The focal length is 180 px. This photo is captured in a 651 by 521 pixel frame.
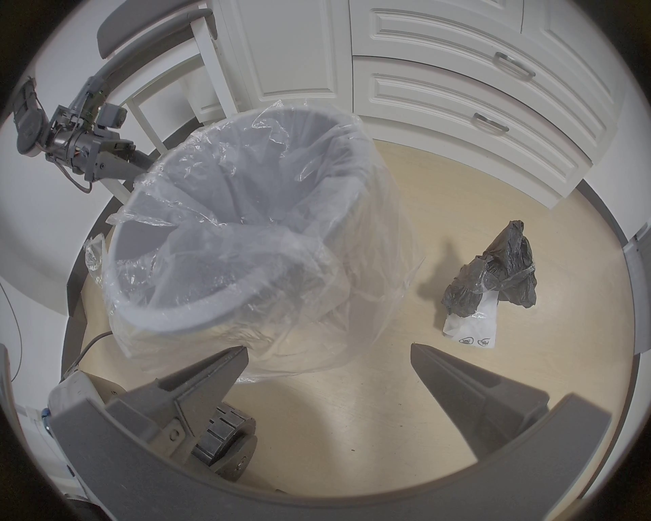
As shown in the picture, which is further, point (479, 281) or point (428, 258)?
point (428, 258)

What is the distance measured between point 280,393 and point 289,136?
34.9 centimetres

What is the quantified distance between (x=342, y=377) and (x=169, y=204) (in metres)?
0.326

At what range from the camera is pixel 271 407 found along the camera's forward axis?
8.89 inches

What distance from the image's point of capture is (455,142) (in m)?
0.393

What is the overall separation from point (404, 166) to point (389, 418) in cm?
57.5

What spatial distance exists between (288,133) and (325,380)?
0.328 meters

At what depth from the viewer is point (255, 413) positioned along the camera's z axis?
0.724ft

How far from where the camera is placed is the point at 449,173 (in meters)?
0.419

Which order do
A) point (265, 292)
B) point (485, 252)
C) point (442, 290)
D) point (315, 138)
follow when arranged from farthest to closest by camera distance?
point (442, 290) > point (485, 252) > point (315, 138) > point (265, 292)

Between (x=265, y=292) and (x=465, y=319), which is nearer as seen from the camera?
(x=265, y=292)

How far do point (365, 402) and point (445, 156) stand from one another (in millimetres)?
684

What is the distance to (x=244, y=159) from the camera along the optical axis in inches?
6.70

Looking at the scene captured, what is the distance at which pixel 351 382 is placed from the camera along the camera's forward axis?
237mm

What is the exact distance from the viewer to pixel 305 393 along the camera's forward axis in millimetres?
234

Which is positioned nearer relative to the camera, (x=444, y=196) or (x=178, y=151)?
(x=178, y=151)

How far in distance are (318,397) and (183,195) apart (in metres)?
0.330

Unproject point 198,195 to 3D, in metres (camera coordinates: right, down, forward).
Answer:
(-0.149, -0.076, 0.171)

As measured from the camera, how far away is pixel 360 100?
0.403 metres

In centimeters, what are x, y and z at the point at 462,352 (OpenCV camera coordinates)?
(23.4, 15.6, 23.2)

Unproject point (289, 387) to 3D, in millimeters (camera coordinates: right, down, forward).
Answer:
(-57, 201, 240)

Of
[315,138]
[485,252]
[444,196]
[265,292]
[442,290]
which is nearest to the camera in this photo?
[265,292]

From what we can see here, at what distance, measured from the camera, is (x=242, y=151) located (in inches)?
6.41
